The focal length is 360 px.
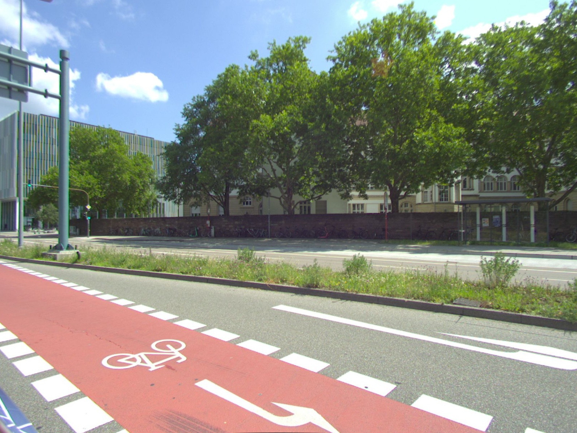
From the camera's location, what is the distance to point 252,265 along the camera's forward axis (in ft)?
32.2

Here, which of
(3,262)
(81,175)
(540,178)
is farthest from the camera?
(81,175)

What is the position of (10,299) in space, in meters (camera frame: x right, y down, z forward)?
(-5.34, 1.54, 6.79)

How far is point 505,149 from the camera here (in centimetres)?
2627

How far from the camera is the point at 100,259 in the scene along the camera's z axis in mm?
11471

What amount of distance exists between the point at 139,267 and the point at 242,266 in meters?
3.44

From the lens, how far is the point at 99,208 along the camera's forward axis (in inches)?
2070

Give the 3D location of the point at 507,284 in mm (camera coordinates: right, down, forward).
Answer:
(3912, 1178, 6511)

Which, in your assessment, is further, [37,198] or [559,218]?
[37,198]

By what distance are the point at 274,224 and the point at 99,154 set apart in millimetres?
29734

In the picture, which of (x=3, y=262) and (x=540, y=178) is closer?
(x=3, y=262)

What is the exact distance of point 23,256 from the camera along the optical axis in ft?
44.6

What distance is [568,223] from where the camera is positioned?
87.3ft

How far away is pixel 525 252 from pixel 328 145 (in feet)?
43.7

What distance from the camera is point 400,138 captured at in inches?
1257

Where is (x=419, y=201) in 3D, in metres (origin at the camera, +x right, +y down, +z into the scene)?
(20.74, -2.27, 57.29)

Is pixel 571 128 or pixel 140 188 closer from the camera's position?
pixel 571 128

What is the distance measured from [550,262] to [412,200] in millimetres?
45802

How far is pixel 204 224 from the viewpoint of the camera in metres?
39.5

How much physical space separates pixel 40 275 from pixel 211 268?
477 cm

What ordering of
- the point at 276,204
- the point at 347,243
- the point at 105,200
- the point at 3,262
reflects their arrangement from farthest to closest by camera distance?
the point at 105,200 → the point at 276,204 → the point at 347,243 → the point at 3,262

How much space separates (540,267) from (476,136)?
687 inches

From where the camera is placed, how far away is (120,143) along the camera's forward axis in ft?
176
